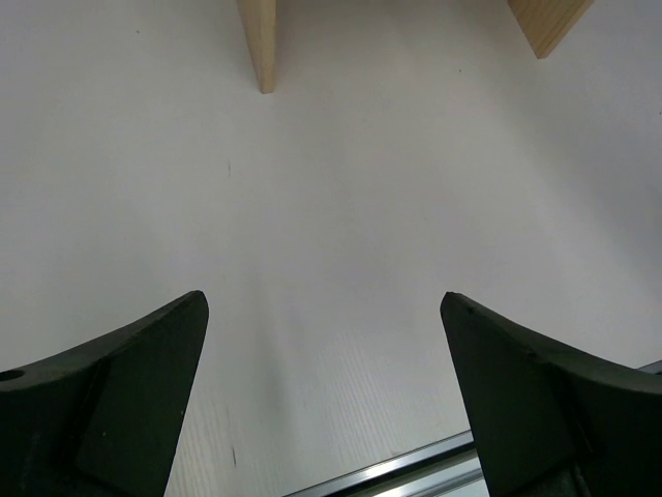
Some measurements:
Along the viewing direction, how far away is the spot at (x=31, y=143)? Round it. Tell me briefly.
Approximately 41 centimeters.
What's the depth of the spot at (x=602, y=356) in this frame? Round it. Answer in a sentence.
Its depth is about 42 centimeters.
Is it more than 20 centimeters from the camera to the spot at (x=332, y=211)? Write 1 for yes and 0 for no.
1
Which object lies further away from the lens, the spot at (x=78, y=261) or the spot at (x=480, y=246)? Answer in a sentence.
The spot at (x=480, y=246) sits farther back.
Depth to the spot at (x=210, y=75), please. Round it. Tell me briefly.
Maybe 46 centimeters.
